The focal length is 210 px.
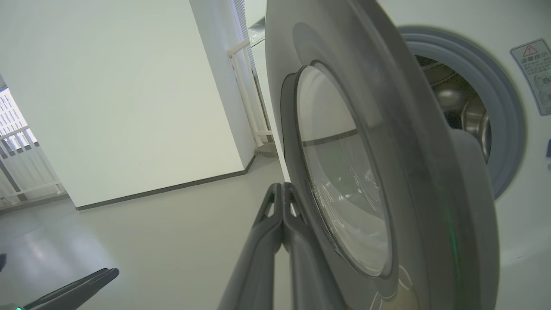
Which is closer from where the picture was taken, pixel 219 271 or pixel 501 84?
pixel 501 84

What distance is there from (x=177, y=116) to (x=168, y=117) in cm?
6.1

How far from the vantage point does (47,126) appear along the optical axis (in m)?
1.468

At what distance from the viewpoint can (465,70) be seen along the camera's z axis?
235mm

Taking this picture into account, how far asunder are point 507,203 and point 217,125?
1351 mm

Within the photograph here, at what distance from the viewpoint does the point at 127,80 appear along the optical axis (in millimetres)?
1326

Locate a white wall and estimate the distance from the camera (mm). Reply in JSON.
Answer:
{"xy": [129, 86], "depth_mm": 1340}

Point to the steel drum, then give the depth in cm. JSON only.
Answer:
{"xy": [471, 116], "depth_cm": 24.5}

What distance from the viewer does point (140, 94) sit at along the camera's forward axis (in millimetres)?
1352

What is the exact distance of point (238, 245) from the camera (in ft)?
2.726

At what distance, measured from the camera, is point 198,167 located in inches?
58.27

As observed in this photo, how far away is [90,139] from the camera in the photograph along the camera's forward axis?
4.873ft

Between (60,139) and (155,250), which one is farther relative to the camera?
(60,139)

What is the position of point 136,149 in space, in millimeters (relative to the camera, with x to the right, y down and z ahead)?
(-1010, -41, 1477)

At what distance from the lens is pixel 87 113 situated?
1420 millimetres

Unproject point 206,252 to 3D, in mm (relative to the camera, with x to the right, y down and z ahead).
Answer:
(-283, 387, 829)

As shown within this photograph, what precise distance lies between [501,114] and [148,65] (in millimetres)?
1578

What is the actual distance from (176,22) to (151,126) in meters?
0.675
